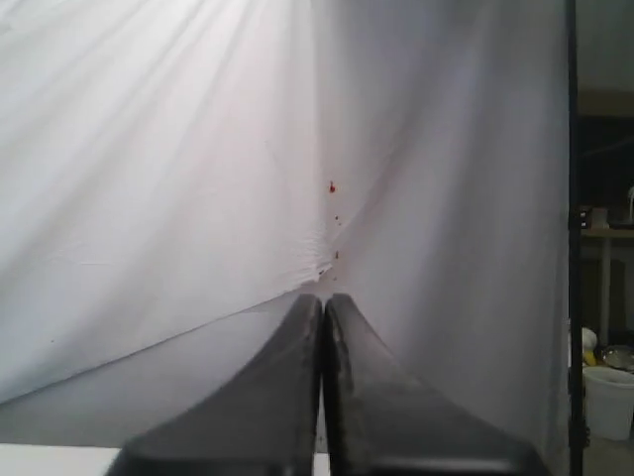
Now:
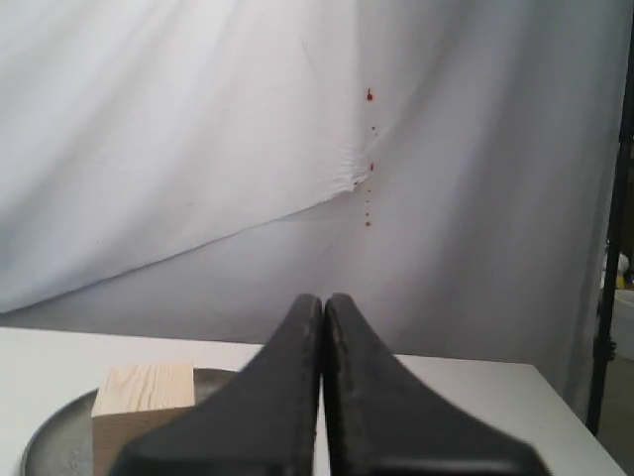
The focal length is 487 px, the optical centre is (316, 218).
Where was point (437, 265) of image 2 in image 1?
[406, 353]
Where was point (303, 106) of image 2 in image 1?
[268, 198]
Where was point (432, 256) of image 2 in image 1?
[401, 344]
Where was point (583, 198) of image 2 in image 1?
[542, 282]
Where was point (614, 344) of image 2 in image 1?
[588, 430]
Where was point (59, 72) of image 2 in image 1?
[24, 170]
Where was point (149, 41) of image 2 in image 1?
[116, 139]
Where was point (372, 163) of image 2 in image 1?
[337, 252]
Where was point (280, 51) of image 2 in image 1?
[245, 147]
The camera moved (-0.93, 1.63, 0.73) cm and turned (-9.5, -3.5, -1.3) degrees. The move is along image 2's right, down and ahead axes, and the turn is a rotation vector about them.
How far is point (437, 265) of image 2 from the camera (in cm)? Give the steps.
Same point in image 1: (406, 353)
Lens distortion: small
Without the rotation = (406, 353) rotated by (9.5, 3.5, 1.3) degrees = (432, 273)
Parallax in y = 273 - 265 = 8 px, too small to triangulate
Depth by eye ≈ 98.4 cm
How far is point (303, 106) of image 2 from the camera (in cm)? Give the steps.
Same point in image 1: (268, 198)
Lens distortion: small
Without the rotation = (268, 198) rotated by (9.5, 3.5, 1.3) degrees = (299, 115)
Parallax in y = 115 - 106 = 9 px, too small to triangulate
Depth by eye ≈ 91.2 cm
